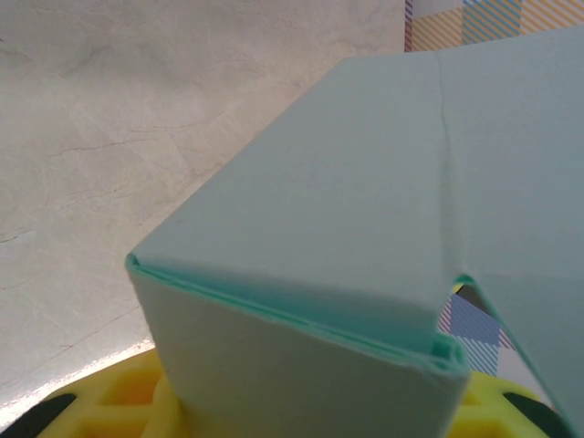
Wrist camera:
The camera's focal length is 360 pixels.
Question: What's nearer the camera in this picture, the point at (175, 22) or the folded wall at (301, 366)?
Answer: The folded wall at (301, 366) is closer to the camera.

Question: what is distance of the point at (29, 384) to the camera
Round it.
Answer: Around 22 cm.

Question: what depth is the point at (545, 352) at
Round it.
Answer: I'd estimate 5 cm.

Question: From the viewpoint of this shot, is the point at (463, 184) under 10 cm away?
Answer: yes

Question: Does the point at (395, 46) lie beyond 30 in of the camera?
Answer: no

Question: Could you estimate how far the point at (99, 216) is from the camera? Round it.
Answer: 24 cm.

